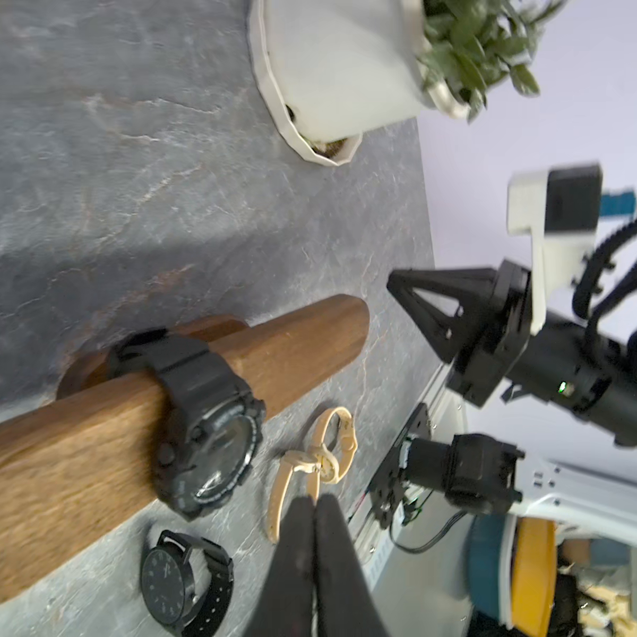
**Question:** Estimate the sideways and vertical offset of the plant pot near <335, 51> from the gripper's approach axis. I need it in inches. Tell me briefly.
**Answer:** You'd move 0.9in right and 5.2in up.

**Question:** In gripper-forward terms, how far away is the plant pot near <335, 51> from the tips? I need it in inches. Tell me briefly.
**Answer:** About 10.1in along the axis.

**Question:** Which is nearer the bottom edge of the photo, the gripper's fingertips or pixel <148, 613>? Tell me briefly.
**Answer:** Pixel <148, 613> is closer to the bottom edge than the gripper's fingertips.

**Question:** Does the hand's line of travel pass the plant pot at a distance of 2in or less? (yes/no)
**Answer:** No.

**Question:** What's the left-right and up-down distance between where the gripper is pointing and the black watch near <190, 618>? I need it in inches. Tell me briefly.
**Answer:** 2.9in left and 6.8in down, roughly.

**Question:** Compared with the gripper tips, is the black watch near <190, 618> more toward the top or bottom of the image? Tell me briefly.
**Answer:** The black watch near <190, 618> is closer to the bottom edge than the gripper tips.

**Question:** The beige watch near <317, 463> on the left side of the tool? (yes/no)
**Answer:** No.

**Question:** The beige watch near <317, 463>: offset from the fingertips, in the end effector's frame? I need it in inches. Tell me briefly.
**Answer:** It's 0.4in right, 6.5in down and 6.5in forward in the gripper's frame.

